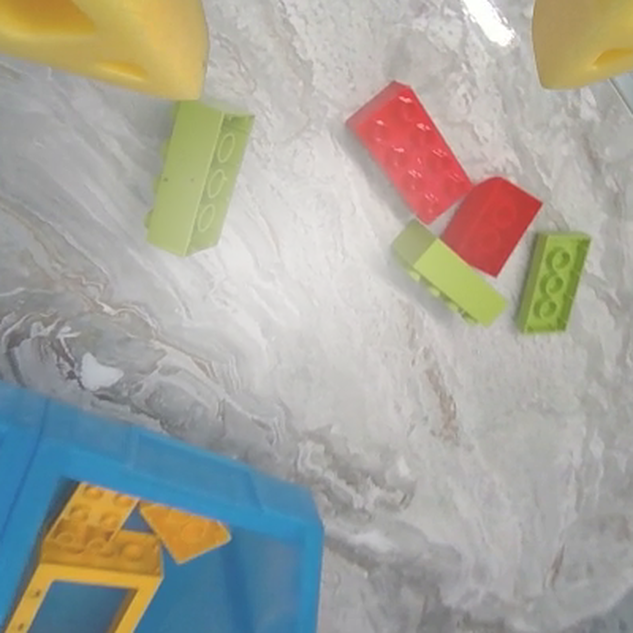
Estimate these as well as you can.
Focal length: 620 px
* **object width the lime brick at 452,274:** 2.3 cm
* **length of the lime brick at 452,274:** 6.9 cm
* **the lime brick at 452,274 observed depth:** 31.6 cm
